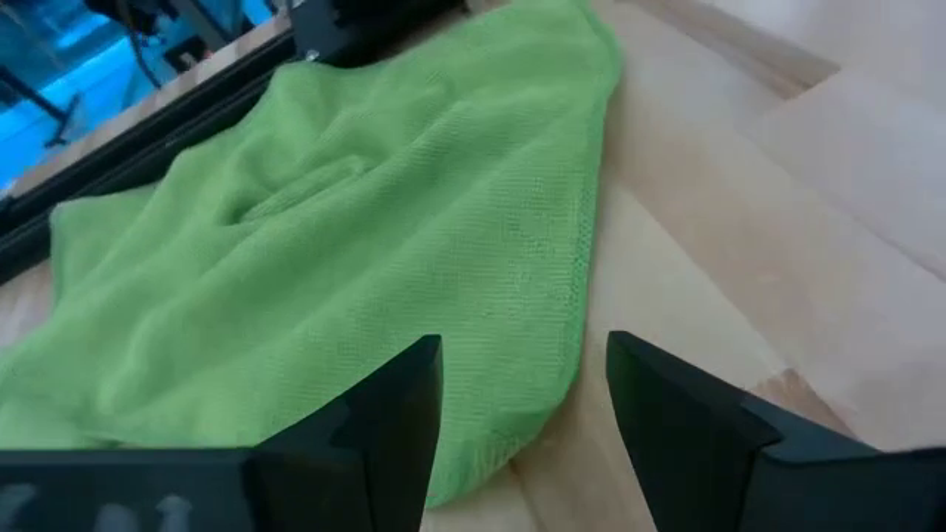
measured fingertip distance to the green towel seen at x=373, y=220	0.116 m
